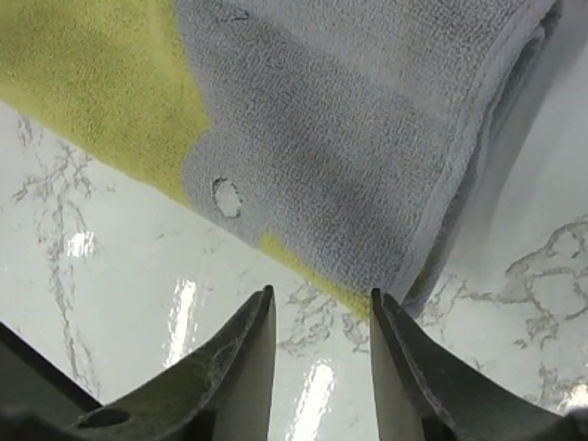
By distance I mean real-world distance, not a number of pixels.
The distance from point (2, 305) to point (333, 262) is 275 millimeters.
Along the optical axis, point (144, 257) lies beyond point (570, 388) by 102 millimeters.
Measured in 3D, the distance from point (570, 388) to point (256, 140) is 138 millimeters.
Point (333, 262) has a depth from the camera of 192 millimeters.
The camera depth at point (2, 305) is 378 millimeters.
